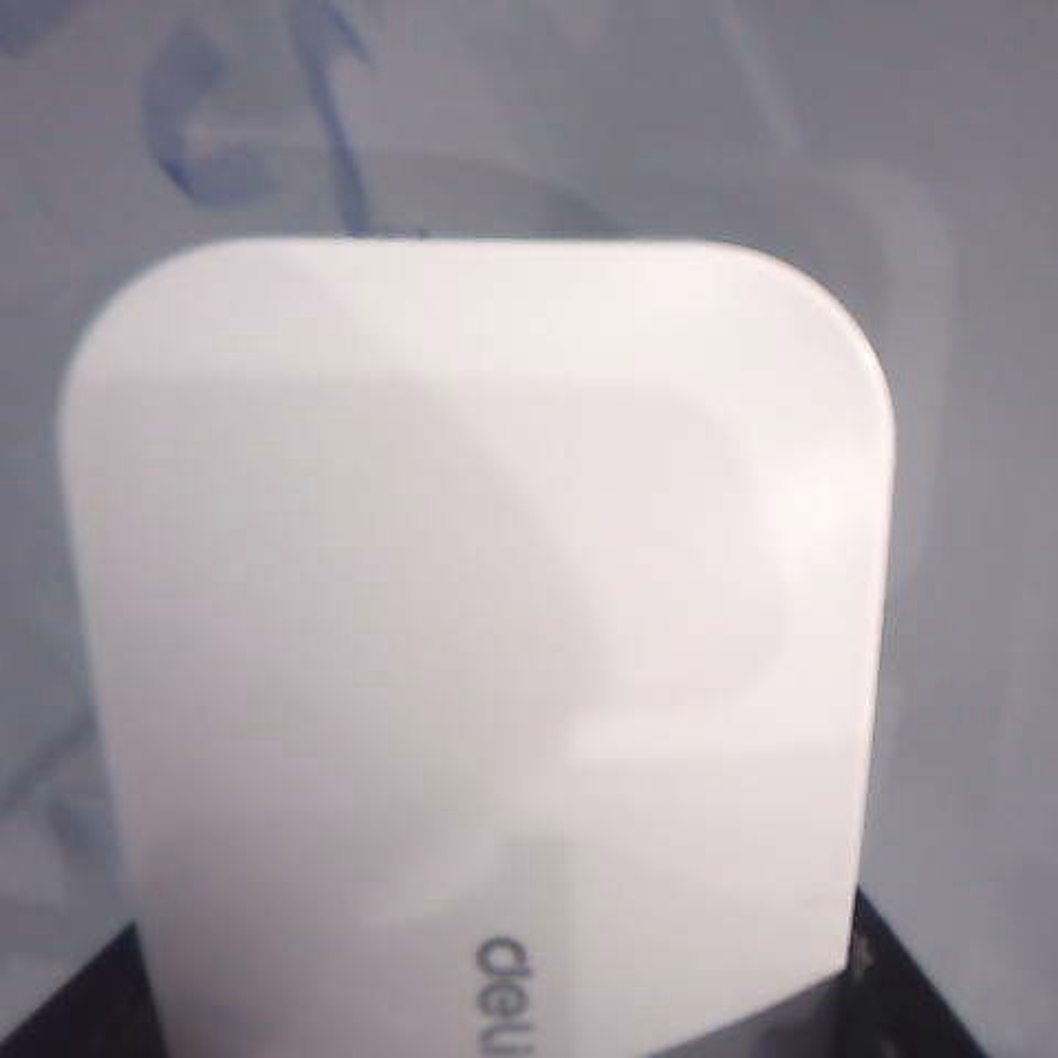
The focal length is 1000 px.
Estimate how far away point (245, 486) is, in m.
0.079
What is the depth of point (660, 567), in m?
0.083
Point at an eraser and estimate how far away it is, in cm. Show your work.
Pixel: (479, 640)
Endpoints: (87, 648), (878, 648)
Size in pixels = 878 − 87 = 791 px
Actual size ≈ 6.6 cm
Distance = focal length × actual size / size in pixels = 1000 × 6.6 / 791 = 8.3 cm
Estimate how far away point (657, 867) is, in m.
0.088
